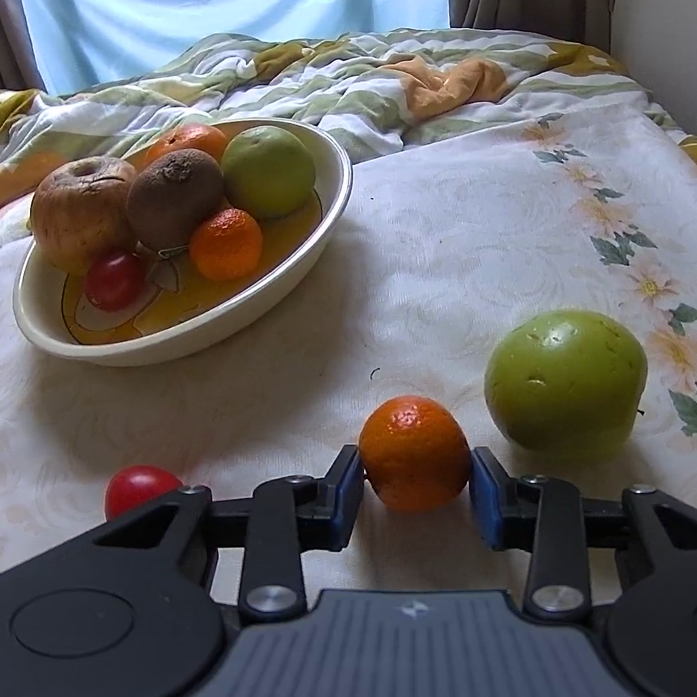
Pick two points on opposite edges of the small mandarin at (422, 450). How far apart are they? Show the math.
True span ≈ 2.8 cm
Opposite edges: (364, 469), (465, 437)
Apparent span = √((465 - 364)² + (469 - 437)²) = 106 px
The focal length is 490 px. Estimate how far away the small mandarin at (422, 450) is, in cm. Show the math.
Distance = focal length × true span / apparent span = 490 × 2.8 / 106 = 12.9 cm
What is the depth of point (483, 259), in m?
0.230
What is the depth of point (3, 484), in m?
0.159
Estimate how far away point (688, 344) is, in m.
0.191
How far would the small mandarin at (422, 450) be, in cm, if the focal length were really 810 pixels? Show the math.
Distance = focal length × true span / apparent span = 810 × 2.8 / 106 = 21.4 cm
